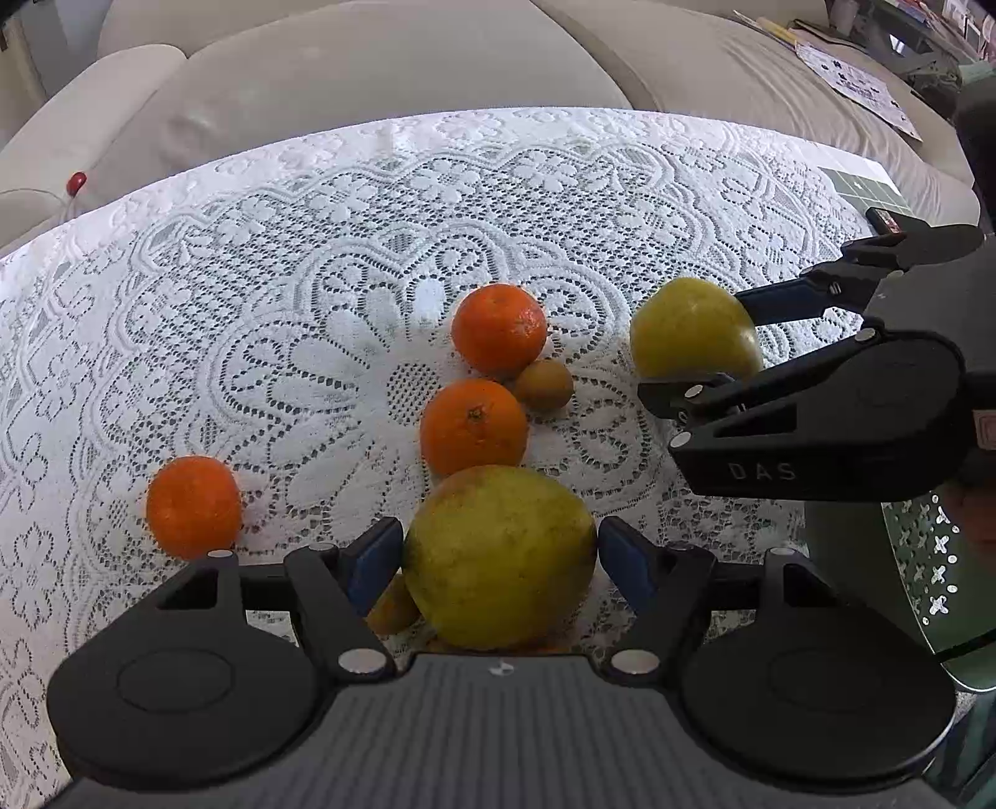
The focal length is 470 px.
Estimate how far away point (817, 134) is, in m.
0.457
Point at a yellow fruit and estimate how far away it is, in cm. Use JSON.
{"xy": [499, 546], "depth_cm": 12.0}
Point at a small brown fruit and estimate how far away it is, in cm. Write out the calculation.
Position in the image: (544, 386)
Opposite edges: (526, 367), (564, 405)
Apparent size = sqrt((564 - 526)**2 + (405 - 367)**2) = 54 px
Actual size ~ 2.4 cm
Distance = focal length * actual size / apparent size = 470 * 2.4 / 54 = 20.9 cm
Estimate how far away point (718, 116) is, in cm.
42.6
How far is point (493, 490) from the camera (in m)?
0.131
